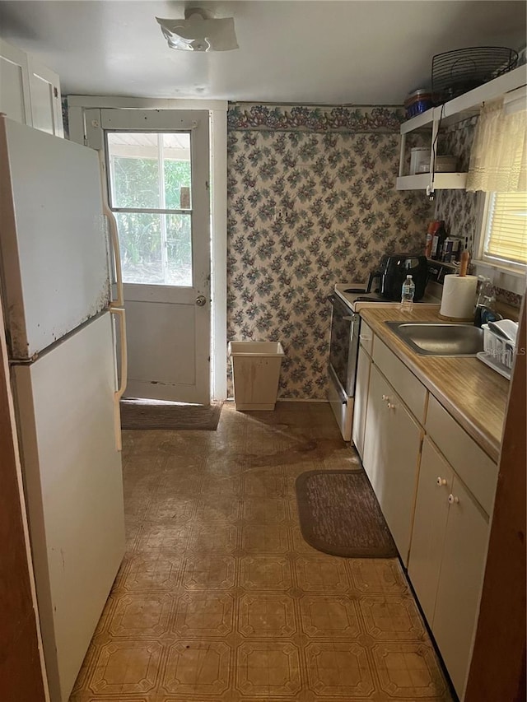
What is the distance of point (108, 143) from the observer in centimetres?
339

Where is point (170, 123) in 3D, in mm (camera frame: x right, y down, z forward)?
(-619, -1505, 3303)

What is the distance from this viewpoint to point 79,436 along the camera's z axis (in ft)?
5.09

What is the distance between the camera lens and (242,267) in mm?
3711

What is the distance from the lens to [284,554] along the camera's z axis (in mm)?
2229

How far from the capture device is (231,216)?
142 inches

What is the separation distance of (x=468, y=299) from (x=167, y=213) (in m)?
2.07

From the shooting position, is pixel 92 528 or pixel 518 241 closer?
pixel 92 528

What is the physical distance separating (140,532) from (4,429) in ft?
4.75

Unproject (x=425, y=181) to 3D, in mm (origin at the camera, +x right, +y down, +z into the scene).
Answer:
(915, -959, 2820)

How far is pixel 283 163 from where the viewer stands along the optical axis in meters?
3.53

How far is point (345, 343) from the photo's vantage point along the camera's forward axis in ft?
10.6

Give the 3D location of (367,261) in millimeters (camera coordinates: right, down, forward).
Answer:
(771, -664, 3689)

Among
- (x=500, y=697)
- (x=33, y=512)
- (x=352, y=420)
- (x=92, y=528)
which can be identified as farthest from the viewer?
(x=352, y=420)

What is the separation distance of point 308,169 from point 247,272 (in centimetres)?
85

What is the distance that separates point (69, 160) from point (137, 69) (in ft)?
5.06

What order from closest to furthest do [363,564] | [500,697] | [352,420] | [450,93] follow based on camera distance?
1. [500,697]
2. [363,564]
3. [450,93]
4. [352,420]

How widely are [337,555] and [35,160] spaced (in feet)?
6.30

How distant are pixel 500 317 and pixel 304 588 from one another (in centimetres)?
146

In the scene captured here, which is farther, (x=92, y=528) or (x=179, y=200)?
(x=179, y=200)

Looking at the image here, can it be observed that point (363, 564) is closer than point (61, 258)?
No

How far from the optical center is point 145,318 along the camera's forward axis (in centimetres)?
371

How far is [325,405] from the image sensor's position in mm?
3924
